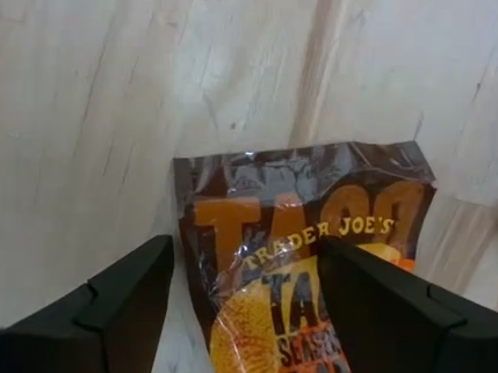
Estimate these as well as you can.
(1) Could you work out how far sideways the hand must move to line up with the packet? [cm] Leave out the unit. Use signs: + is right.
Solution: 0.4
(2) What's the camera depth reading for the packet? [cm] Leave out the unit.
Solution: 10.1
